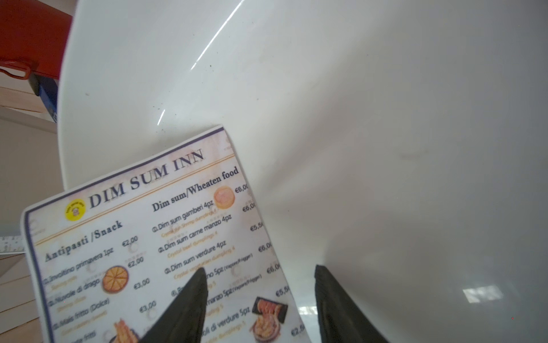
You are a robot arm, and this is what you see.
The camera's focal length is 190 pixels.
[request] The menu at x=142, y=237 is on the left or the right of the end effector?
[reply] Left for the menu at x=142, y=237.
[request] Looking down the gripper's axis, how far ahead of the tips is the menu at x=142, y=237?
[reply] 2.9 cm forward.
